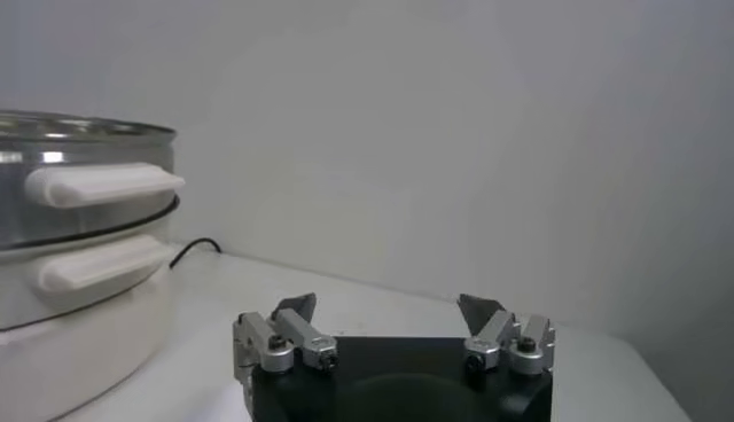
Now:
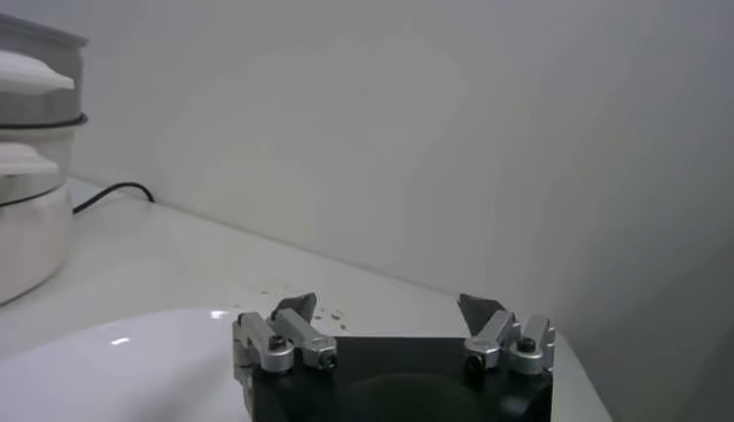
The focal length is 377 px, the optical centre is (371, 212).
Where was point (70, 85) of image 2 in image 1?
[181, 183]
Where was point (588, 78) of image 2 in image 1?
[629, 98]
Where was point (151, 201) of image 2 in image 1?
[219, 252]
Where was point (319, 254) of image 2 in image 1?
[380, 287]
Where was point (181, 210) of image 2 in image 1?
[247, 258]
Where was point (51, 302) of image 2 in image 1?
[169, 364]
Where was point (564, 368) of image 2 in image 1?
[642, 385]
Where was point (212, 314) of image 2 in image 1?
hidden
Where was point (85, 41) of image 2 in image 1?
[174, 135]
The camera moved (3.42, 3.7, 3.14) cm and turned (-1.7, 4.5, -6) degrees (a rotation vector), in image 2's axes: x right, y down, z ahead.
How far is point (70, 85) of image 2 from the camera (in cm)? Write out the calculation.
Same point in image 1: (181, 183)
Lens distortion: small
Corrected for the turn = (181, 183) rotated by (1.7, -4.5, 6) degrees = (146, 148)
Parallax in x = 146 - 70 = 76 px
Pixels from centre = 146 - 371 = -225 px
Depth = (focal length · move right - pixels from centre · move ahead) / parallax = (377 · 3.42 - (-225) · 3.14) / 76 = (1289.34 - (-706.5)) / 76 = 1995.84 / 76 = 26.3 cm
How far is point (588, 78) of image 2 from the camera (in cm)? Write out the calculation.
Same point in image 1: (629, 98)
Lens distortion: small
Corrected for the turn = (629, 98) rotated by (1.7, -4.5, 6) degrees = (600, 117)
Parallax in y = 117 - 78 = 39 px
Pixels from centre = 117 - 212 = -95 px
Depth = (focal length · move down - pixels from centre · move ahead) / parallax = (377 · 3.7 - (-95) · 3.14) / 39 = (1394.9 - (-298.3)) / 39 = 1693.2 / 39 = 43.4 cm
